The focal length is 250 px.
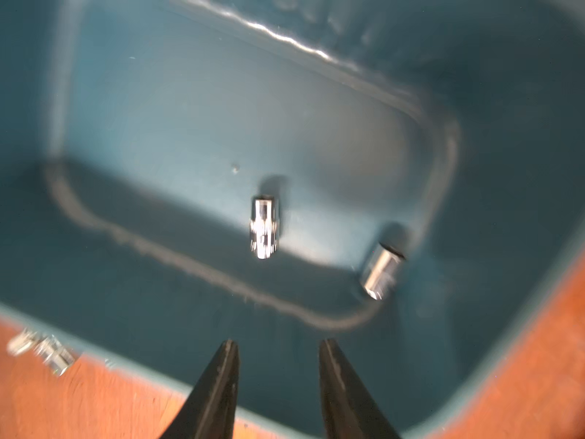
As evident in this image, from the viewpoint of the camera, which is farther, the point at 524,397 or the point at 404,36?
the point at 524,397

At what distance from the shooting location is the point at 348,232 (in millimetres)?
149

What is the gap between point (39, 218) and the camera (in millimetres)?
137

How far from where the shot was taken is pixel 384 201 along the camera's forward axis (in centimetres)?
14.4

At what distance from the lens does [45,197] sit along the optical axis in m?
0.148

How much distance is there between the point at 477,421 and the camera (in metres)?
0.181

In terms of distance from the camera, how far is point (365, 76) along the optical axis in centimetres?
12.8

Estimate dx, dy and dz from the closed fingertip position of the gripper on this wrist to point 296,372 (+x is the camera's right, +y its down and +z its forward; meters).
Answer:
(0.005, 0.023, 0.031)

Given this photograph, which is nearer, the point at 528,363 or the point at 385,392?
the point at 385,392

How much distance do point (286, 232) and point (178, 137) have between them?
0.082 metres

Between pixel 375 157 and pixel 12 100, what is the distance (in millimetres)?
201

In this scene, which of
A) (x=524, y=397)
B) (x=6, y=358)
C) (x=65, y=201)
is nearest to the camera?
(x=65, y=201)

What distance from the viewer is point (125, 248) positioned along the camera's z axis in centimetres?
15.3

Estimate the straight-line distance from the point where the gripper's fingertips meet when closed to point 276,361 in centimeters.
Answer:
3.8

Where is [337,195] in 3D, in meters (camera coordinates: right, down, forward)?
(0.026, -0.013, 0.144)

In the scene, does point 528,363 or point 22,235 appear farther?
point 528,363

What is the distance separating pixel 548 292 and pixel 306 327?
10.9cm

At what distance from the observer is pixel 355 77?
0.128 metres

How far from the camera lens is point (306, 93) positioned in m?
0.131

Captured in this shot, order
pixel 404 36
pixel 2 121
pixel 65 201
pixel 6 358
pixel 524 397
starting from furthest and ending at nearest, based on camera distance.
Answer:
pixel 6 358, pixel 524 397, pixel 65 201, pixel 2 121, pixel 404 36

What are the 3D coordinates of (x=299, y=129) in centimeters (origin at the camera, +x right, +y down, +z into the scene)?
(0.4, -4.6, 13.6)

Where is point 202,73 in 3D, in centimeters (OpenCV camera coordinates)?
(-4.9, -7.4, 13.1)

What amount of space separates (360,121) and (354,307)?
10.4 centimetres

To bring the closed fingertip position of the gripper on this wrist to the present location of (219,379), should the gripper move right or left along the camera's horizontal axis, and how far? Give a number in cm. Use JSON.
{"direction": "left", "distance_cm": 1.9}

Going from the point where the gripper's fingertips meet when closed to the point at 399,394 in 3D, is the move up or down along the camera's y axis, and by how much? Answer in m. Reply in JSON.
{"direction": "down", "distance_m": 0.021}

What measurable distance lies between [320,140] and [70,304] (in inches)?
5.70
